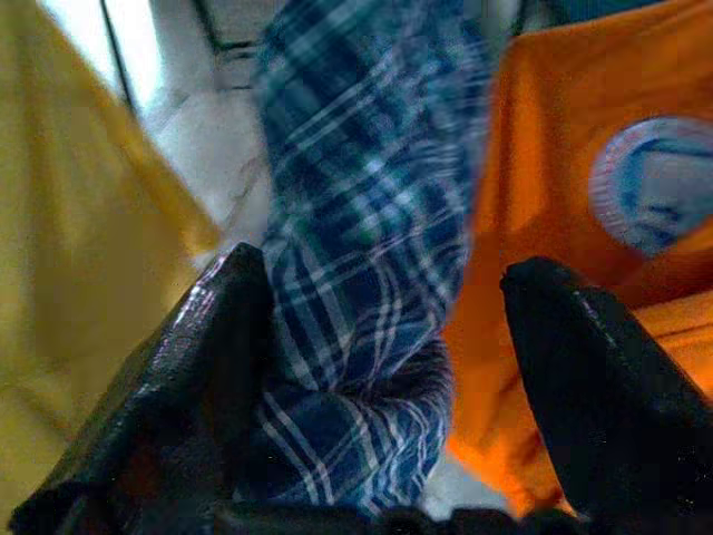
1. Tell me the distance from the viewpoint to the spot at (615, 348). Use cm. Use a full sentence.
The distance between the lens and the spot at (615, 348) is 6.7 cm.
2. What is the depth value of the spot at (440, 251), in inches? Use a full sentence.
The camera is separated from the spot at (440, 251) by 4.0 in.
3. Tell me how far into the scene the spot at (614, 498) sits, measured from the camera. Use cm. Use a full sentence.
The range from the camera to the spot at (614, 498) is 6.6 cm.
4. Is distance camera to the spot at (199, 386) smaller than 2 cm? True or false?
false
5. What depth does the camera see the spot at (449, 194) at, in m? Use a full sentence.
The range from the camera to the spot at (449, 194) is 0.104 m.
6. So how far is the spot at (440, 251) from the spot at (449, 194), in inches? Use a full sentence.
The spot at (449, 194) lies at a distance from the spot at (440, 251) of about 0.5 in.
